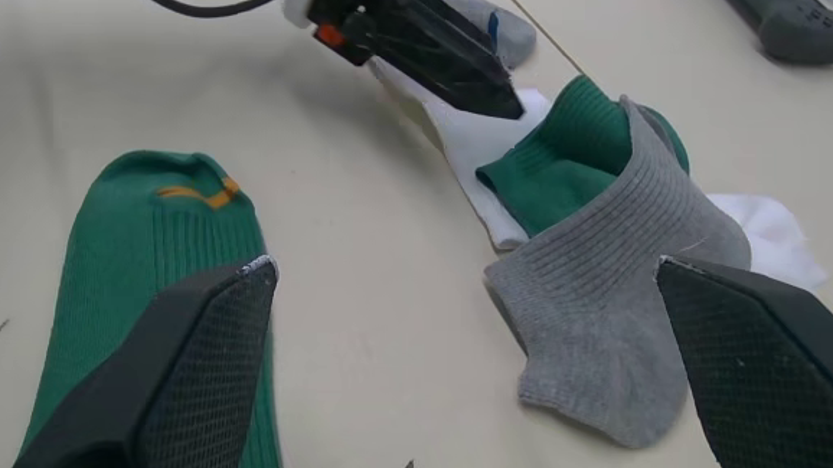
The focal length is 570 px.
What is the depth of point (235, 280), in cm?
8.6
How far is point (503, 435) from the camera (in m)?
0.21
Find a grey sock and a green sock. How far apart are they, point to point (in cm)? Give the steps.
Grey sock: at (577, 293), depth ≈ 23.9 cm
Green sock: at (577, 151), depth ≈ 28.1 cm
Offset in the image plane ≈ 6.5 cm
Depth offset = 28.1 - 23.9 = 4.2 cm
Straight-line distance = √(offset in the image plane² + depth offset²) = √(6.5² + 4.2²) = 7.7 cm
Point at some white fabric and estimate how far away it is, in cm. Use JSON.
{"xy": [474, 138], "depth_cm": 30.6}
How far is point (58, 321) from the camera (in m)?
0.20
